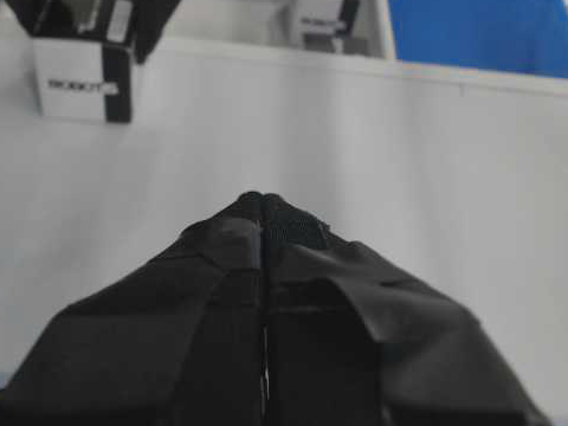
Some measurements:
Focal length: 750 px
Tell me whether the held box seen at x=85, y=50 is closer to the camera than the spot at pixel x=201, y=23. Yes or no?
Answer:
yes
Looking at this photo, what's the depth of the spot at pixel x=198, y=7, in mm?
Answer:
633 mm
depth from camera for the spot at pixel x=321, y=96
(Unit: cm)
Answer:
46.6 cm
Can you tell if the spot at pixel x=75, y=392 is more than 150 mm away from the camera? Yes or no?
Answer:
no
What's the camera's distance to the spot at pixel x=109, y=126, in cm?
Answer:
42.4 cm
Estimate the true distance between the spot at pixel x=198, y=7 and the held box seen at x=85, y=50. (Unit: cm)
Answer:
26.8 cm
